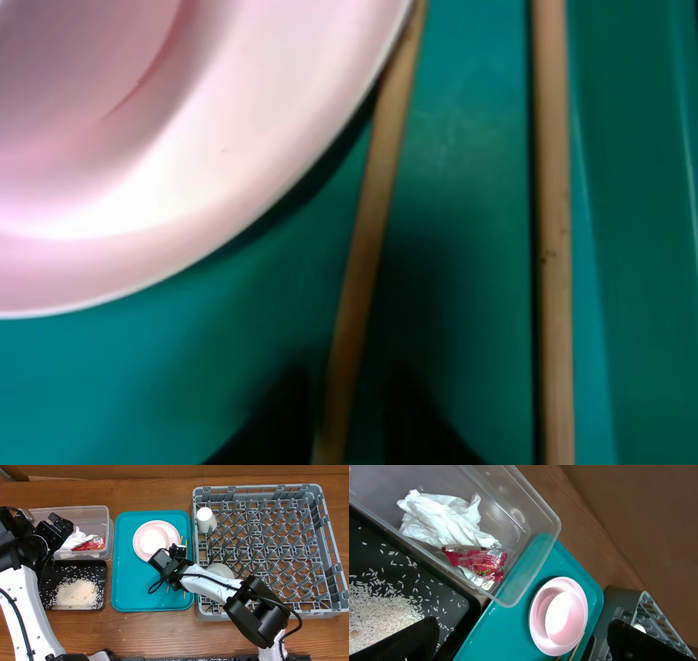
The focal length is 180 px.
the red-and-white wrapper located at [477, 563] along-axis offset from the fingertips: 196 mm
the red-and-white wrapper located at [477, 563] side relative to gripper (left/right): left
